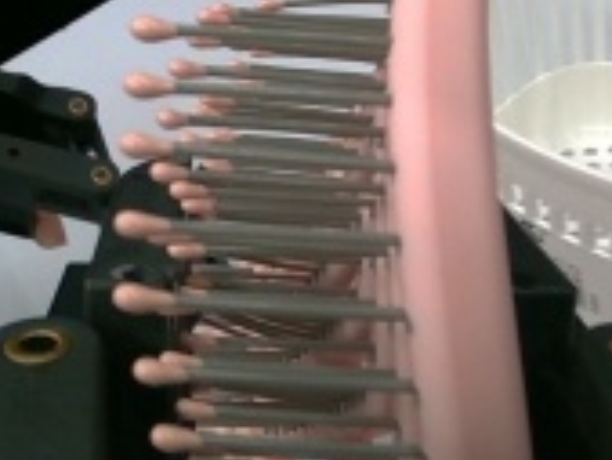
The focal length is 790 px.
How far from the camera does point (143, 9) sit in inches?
18.99

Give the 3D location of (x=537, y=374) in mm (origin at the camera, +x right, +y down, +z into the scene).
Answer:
(22, 14, 80)

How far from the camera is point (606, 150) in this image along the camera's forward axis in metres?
0.307

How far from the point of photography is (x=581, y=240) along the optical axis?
0.197m

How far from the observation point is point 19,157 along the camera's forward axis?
0.640 feet

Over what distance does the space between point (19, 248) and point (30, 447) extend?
12.84 inches

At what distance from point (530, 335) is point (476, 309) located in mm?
16

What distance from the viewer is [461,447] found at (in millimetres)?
64

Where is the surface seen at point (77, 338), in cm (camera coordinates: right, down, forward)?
(-2.1, 1.0, 7.2)

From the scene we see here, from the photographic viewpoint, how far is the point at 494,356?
65mm

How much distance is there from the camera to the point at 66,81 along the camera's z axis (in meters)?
0.446

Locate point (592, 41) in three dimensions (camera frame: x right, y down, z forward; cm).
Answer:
(10.4, -6.9, 29.6)

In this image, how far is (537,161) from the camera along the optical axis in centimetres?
18.6

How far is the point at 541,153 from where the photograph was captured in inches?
7.21
